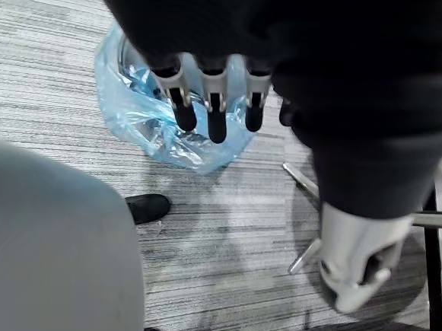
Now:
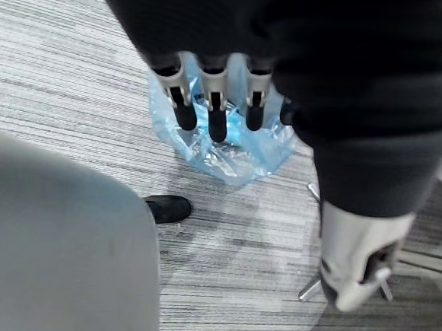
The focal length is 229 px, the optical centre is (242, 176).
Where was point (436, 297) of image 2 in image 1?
[415, 249]
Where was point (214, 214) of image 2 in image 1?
[194, 206]
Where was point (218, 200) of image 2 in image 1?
[196, 192]
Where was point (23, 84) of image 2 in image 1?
out of view
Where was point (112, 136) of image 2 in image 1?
[74, 142]
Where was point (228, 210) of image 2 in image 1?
[208, 200]
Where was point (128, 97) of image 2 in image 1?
[84, 100]
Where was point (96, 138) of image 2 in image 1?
[57, 147]
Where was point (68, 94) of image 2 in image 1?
[19, 105]
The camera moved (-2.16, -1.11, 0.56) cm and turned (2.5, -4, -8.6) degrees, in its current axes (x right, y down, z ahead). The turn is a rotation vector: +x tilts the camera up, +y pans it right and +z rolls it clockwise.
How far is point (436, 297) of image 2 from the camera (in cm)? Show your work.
Match in image 1: (415, 249)
Lens distortion: small
With the camera's turn undone = (415, 249) rotated by (-2.5, 4, 8.6) degrees = (430, 293)
Disparity in x = 430 − 436 = -6 px, too small to triangulate
Depth ≈ 81.1 cm
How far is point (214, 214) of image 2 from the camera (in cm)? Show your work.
Match in image 1: (194, 206)
Lens distortion: small
With the camera's turn undone = (194, 206) rotated by (-2.5, 4, 8.6) degrees = (206, 209)
Disparity in x = 206 − 214 = -8 px, too small to triangulate
Depth ≈ 58.7 cm
